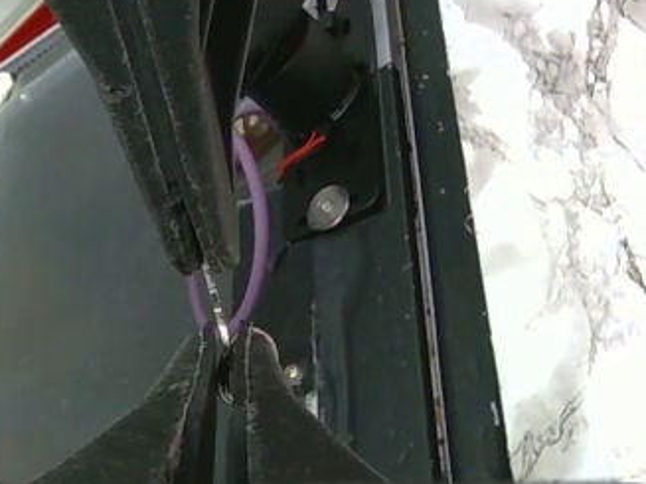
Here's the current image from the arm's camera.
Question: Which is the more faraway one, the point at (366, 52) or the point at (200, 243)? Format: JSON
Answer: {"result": "point at (366, 52)"}

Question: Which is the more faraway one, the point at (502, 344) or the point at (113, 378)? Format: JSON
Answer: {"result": "point at (113, 378)"}

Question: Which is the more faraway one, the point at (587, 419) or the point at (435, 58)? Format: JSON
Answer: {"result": "point at (435, 58)"}

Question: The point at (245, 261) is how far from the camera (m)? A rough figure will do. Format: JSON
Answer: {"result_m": 0.48}

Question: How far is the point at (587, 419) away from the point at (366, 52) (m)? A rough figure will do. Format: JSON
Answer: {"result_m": 0.28}

